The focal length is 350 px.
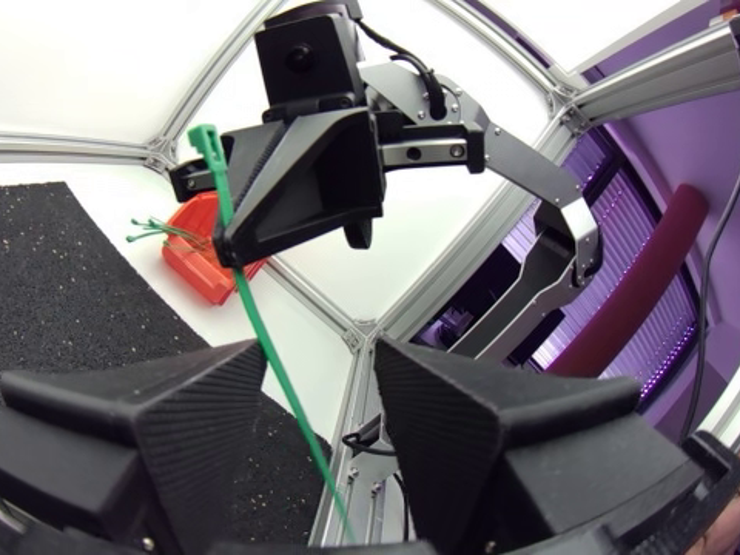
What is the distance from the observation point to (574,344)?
2.01 m

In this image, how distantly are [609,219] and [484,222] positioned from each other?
93.44 inches

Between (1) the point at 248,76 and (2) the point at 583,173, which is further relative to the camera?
(2) the point at 583,173

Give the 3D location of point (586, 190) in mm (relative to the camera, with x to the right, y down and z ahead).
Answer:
(1688, -617, 2259)

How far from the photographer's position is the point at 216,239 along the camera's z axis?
0.283 feet

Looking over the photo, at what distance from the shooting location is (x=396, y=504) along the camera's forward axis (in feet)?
1.33

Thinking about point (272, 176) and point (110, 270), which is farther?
point (110, 270)

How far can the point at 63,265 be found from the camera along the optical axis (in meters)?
0.30

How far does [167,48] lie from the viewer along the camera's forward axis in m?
0.51

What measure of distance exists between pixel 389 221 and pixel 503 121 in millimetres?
355

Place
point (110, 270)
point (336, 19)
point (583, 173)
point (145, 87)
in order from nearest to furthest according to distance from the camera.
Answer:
point (336, 19) → point (110, 270) → point (145, 87) → point (583, 173)

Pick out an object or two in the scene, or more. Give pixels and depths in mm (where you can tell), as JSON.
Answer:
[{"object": "box", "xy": [195, 258], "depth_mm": 466}, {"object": "tie", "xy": [245, 302]}]

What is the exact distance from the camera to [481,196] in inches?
29.23

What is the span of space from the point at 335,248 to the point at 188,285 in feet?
1.18

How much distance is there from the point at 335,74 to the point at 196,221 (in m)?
0.48

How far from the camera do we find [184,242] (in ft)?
1.51

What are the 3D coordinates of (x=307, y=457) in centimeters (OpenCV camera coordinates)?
(-7.2, 23.0, 39.9)

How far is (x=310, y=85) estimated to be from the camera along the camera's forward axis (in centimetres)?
15.6
